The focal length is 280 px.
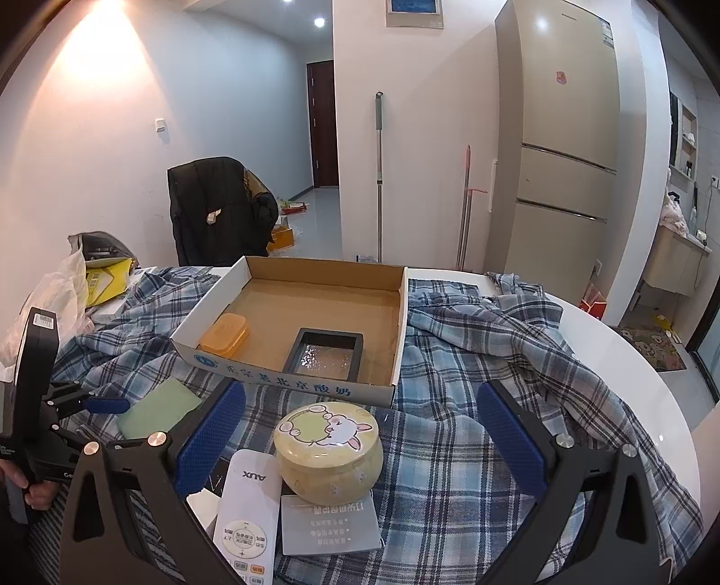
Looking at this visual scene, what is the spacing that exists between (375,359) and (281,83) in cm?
385.6

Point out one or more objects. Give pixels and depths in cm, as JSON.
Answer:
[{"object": "round yellow tin", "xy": [329, 452], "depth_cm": 14.2}, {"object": "grey card", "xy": [329, 522], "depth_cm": 13.6}, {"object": "white remote", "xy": [248, 509], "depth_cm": 13.3}, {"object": "black jacket", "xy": [216, 212], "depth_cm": 129.0}]

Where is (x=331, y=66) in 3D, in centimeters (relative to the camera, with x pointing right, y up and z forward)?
(-40.3, 352.7, 305.3)

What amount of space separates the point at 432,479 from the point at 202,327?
29.5cm

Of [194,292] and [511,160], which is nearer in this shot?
[194,292]

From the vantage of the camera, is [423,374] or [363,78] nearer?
[423,374]

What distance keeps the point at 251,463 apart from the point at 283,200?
11.928 ft

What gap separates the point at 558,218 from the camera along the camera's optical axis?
37.70 inches

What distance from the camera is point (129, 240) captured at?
1.32m

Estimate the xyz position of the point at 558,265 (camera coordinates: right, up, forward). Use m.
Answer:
(0.966, 0.171, 1.078)

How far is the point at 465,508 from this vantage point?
15.0 cm

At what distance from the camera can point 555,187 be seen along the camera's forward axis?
2.927 ft

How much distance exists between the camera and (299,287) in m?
0.39

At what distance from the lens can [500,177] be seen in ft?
4.03

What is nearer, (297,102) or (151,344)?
(151,344)

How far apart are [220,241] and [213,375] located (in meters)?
1.31

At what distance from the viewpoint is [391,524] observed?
148 mm

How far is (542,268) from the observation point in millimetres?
1115
